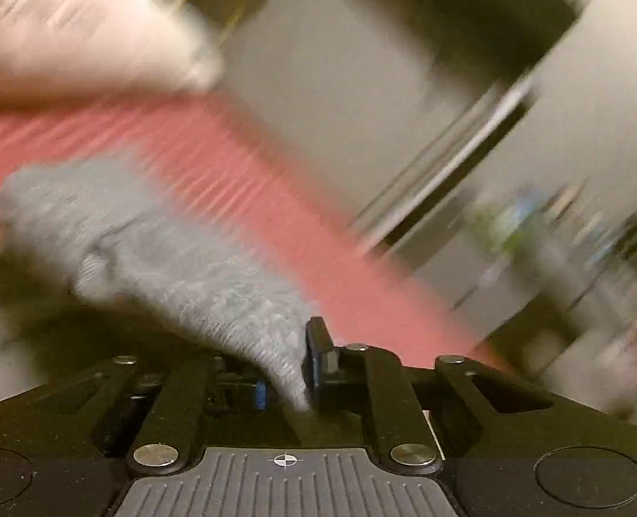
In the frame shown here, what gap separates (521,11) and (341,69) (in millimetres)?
837

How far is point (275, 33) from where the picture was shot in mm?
1741

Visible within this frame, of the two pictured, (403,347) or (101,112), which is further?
(403,347)

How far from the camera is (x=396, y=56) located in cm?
169.4

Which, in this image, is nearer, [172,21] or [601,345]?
[172,21]

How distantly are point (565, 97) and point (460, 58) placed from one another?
1.611 ft

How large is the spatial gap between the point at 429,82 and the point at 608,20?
0.907 m

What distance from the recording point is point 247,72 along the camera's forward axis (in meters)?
1.829

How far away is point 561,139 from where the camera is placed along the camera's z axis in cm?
161.3

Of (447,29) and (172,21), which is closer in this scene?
(172,21)

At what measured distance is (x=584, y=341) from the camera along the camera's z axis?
136.7cm

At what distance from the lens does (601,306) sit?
4.834 feet

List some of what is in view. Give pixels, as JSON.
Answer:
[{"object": "grey pants", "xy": [142, 246]}]

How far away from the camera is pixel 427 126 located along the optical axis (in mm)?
1788

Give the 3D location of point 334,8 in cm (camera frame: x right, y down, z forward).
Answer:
(8.6, -107.4, 165.4)

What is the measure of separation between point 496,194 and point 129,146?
1.706 m

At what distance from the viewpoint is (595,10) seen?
1358 mm

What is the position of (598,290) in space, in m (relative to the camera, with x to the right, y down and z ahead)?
(1.106, 0.145, 1.453)
